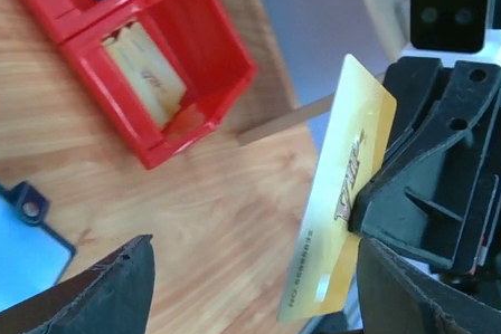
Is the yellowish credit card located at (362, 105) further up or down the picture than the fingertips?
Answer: up
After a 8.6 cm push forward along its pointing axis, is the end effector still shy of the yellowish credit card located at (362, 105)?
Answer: nope
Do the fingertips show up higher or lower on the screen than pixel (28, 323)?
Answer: higher
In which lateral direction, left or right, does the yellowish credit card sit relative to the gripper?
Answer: right
